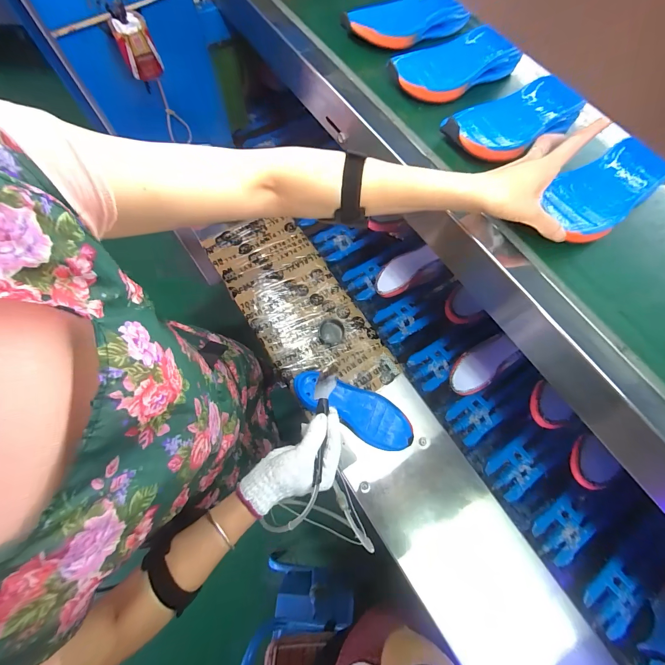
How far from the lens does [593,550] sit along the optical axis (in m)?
0.767

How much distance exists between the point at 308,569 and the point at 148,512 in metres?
1.077

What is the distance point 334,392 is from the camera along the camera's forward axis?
671 mm

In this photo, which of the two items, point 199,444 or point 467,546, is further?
point 467,546

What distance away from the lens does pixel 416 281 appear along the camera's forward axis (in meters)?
0.803

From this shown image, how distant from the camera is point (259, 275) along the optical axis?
2.616 ft

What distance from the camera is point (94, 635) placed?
0.998 ft

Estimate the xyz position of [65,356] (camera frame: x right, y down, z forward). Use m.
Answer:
(-0.178, 0.016, 0.213)

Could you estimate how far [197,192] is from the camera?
30.5 cm

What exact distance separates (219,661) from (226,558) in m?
0.327

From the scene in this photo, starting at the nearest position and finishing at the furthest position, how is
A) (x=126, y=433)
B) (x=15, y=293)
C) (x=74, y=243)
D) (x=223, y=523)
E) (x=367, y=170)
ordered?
(x=15, y=293)
(x=74, y=243)
(x=126, y=433)
(x=367, y=170)
(x=223, y=523)

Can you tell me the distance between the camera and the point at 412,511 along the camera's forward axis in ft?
2.057

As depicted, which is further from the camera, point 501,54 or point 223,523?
point 501,54

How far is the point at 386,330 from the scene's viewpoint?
2.594 ft

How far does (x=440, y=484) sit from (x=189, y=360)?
573 millimetres

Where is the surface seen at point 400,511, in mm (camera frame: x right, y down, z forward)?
(135, 353, 626)

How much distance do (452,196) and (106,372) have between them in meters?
0.358

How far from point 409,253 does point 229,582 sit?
1273mm

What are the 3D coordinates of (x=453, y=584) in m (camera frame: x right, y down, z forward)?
(0.376, 0.782, 0.987)

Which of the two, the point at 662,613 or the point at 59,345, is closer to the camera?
the point at 59,345

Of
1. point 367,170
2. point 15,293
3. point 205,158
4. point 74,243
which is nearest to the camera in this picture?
point 15,293

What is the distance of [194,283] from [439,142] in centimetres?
123.3

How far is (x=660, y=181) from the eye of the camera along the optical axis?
1.343 feet
